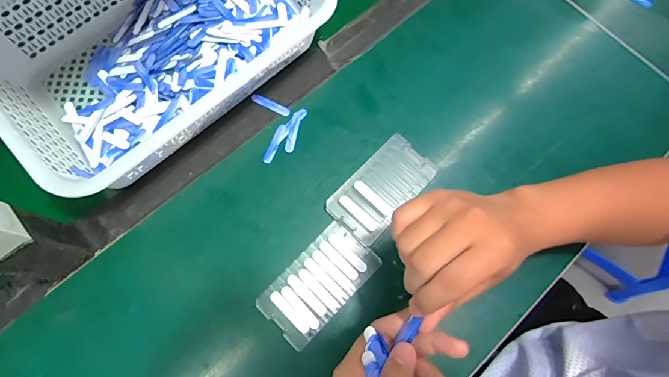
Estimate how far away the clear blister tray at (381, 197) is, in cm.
42.6
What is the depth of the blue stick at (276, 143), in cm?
44.2
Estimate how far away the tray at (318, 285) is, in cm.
39.5
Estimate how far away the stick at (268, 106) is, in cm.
45.7
